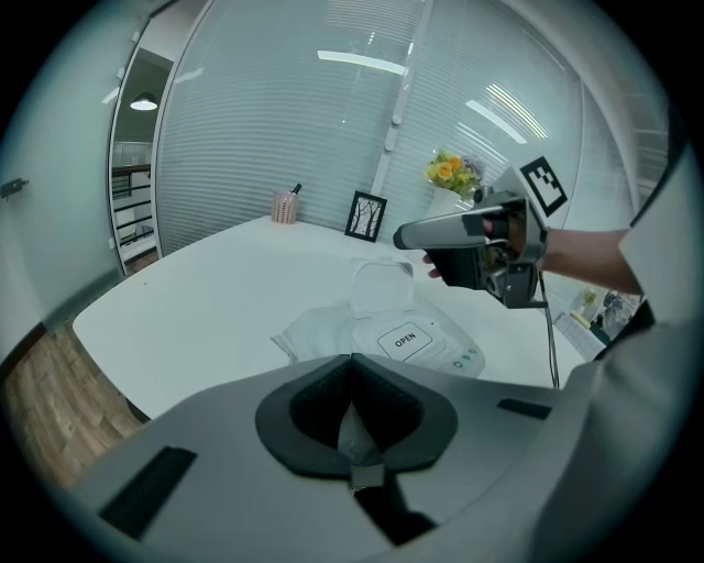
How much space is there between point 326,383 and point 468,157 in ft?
2.004

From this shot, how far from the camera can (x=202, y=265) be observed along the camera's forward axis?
0.208 meters

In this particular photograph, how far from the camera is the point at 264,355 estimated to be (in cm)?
13.1

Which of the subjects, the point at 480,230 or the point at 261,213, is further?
the point at 261,213

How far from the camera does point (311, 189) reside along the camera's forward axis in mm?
543

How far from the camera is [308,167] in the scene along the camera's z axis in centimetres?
50.8

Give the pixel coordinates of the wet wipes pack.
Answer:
(440, 350)

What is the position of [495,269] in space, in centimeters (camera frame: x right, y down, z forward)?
(15.0, -0.8, 13.8)

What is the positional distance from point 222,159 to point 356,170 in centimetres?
53.8

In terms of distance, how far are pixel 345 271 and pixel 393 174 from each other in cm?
42.6

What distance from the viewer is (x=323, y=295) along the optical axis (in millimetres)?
233

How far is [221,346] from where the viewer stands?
12.2 cm

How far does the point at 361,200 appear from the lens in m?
0.528

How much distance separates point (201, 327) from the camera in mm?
129

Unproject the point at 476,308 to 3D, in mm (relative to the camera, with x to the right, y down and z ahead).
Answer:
(306, 73, 337)

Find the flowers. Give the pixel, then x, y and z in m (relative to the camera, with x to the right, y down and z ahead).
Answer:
[453, 170], at (0.271, -0.279, 0.344)

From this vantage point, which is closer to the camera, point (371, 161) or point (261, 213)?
point (371, 161)

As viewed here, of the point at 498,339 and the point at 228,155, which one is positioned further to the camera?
the point at 228,155

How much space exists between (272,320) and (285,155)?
594 mm
